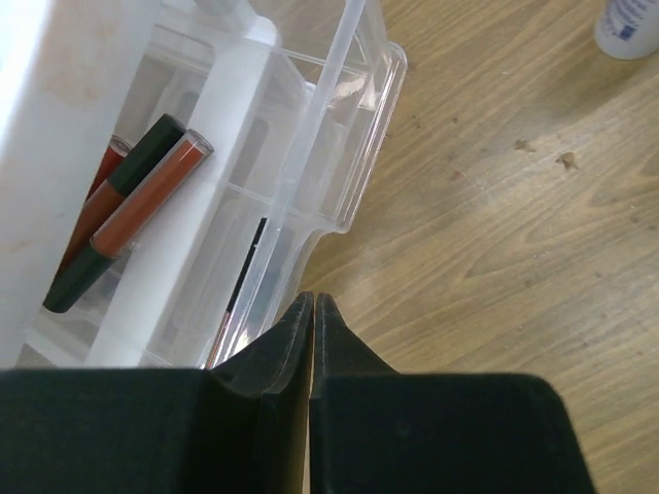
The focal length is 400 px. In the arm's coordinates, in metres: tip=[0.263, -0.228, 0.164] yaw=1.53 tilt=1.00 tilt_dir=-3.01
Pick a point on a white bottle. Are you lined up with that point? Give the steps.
White bottle: pixel (628, 25)
Where the gripper would land if lowered vertically: (378, 298)
Offset right in the picture ≈ 0.155 m
Offset up in the picture ≈ 0.158 m
Picture right, in the arm's axes = (cos(yaw), sin(yaw)) = (cos(1.53), sin(1.53)) = (0.041, 0.999)
Picture up, in the arm's axes = (-sin(yaw), cos(yaw)) = (-0.999, 0.041)
Move = offset right × picture right + offset up × picture up = 0.155 × (0.041, 0.999) + 0.158 × (-0.999, 0.041) = (-0.151, 0.161) m
New position = tip + move = (0.263, -0.228) + (-0.151, 0.161) = (0.112, -0.067) m
Length of the move = √((-0.151)² + 0.161²) = 0.221 m
Lined up (within 0.02 m)? 0.221 ≥ 0.02, so no
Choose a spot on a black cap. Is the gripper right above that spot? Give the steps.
Black cap: pixel (166, 133)
Where the gripper would land if lowered vertically: (378, 298)
Offset right in the picture ≈ -0.057 m
Offset up in the picture ≈ 0.066 m
Picture right, in the arm's axes = (cos(yaw), sin(yaw)) = (cos(1.53), sin(1.53)) = (0.041, 0.999)
Picture up, in the arm's axes = (-sin(yaw), cos(yaw)) = (-0.999, 0.041)
Move = offset right × picture right + offset up × picture up = -0.057 × (0.041, 0.999) + 0.066 × (-0.999, 0.041) = (-0.068, -0.054) m
New position = tip + move = (0.263, -0.228) + (-0.068, -0.054) = (0.195, -0.282) m
Length of the move = √((-0.068)² + (-0.054)²) = 0.087 m
Lined up (within 0.02 m)? 0.087 ≥ 0.02, so no
